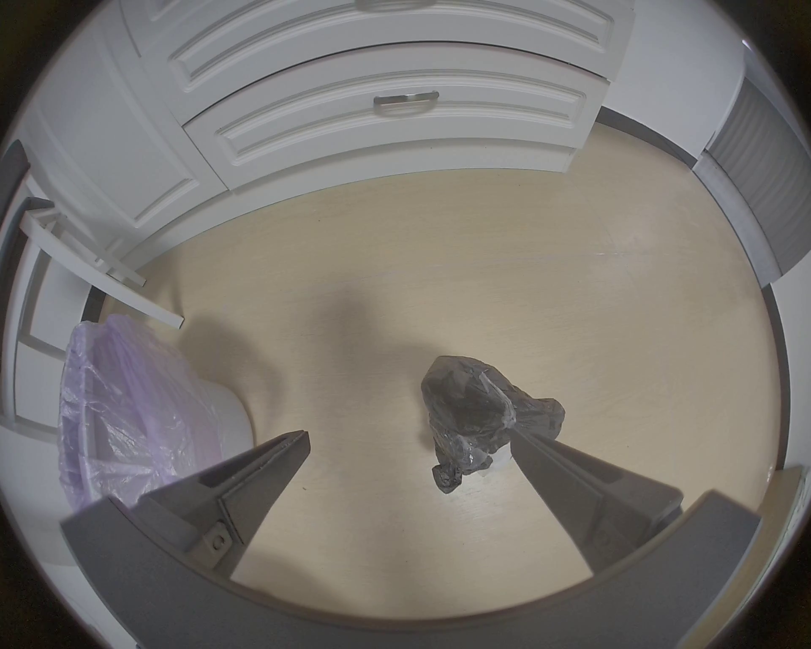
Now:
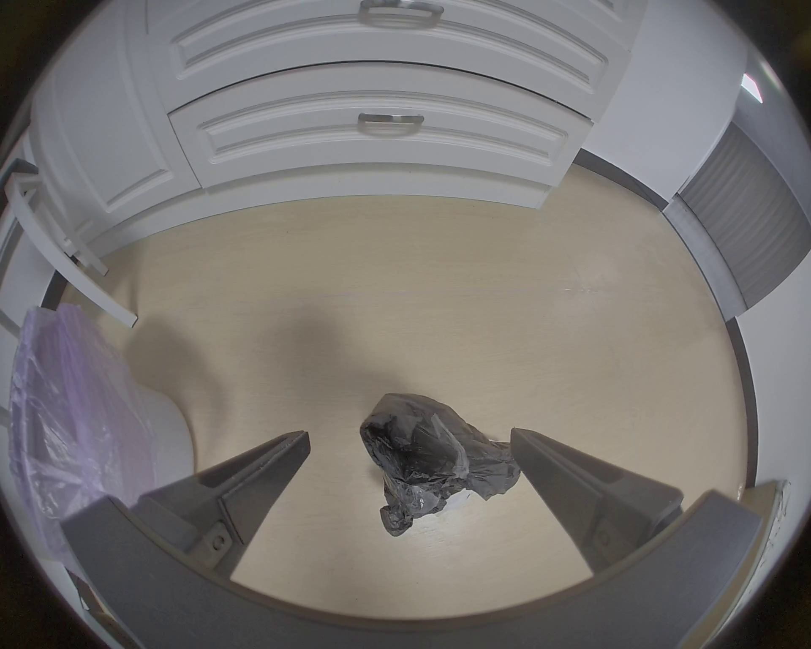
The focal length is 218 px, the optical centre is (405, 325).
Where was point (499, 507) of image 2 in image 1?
hidden
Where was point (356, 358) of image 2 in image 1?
[400, 333]
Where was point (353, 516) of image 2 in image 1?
[404, 480]
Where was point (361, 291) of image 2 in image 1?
[398, 269]
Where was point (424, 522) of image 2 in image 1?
[470, 483]
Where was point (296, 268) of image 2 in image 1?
[333, 254]
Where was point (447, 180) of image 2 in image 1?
[469, 152]
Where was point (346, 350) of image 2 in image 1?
[389, 326]
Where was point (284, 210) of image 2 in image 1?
[312, 200]
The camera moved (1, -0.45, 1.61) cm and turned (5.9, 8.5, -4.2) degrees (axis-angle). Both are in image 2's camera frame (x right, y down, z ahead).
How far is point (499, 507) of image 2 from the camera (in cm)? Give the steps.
Same point in image 1: hidden, so can't triangulate
Depth ≈ 21.3 cm
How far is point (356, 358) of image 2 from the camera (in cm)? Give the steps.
Same point in image 1: (400, 333)
Lens distortion: small
Without the rotation = (400, 333) rotated by (-5.9, -8.5, 4.2) degrees = (366, 354)
Disparity in x = 366 − 356 = 10 px
Pixels from centre = 366 − 405 = -39 px
Depth = (focal length × move right − pixels from centre × move ahead) / disparity = (218 × 1 − (-39) × 1.61) / 10 = (218 − (-62.79)) / 10 = 280.79 / 10 = 28.1 cm
